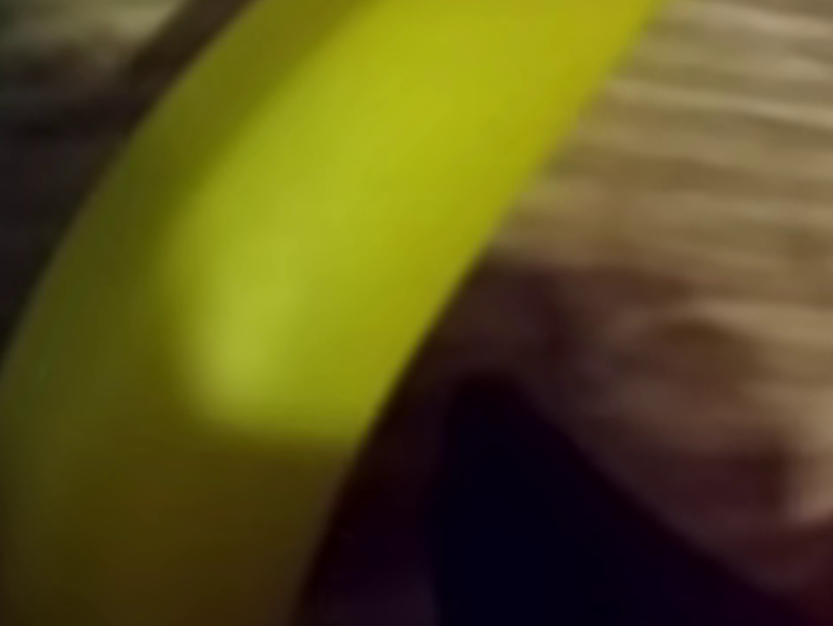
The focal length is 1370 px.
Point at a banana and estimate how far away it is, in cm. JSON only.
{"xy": [341, 190], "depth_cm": 10.5}
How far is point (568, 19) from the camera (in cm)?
11.0
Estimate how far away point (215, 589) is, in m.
0.106
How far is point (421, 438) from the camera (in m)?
0.142
